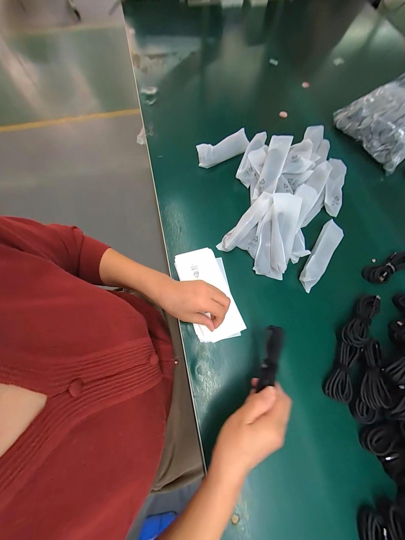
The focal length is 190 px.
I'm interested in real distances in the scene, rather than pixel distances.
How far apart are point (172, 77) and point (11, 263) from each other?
2.538 ft

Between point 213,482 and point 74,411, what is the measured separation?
191 millimetres

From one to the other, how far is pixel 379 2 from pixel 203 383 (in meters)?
2.125

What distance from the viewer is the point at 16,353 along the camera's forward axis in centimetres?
14.6

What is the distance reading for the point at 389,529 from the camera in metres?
0.266

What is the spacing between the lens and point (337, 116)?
537 millimetres

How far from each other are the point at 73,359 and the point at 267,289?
1.173 ft

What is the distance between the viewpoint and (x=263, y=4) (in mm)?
800

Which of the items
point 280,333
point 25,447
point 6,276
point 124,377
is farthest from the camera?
point 280,333

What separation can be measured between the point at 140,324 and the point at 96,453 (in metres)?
0.119

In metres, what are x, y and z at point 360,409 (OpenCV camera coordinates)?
(0.257, 0.227, 0.316)

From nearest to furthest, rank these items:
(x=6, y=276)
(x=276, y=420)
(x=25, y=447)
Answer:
(x=25, y=447) → (x=6, y=276) → (x=276, y=420)

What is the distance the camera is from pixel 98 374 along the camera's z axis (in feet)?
0.611

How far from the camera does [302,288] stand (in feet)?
1.328

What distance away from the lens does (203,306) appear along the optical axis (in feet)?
1.017

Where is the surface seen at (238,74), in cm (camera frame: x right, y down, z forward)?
(15.1, -81.4, 80.7)

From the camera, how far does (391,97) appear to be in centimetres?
50.5

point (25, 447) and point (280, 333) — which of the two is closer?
point (25, 447)

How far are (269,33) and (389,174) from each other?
94.3 centimetres

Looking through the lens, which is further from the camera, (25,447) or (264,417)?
(264,417)

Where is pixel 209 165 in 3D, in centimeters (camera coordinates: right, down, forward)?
(1.8, -26.4, 48.9)

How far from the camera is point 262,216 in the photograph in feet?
1.341

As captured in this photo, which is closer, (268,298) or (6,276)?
(6,276)
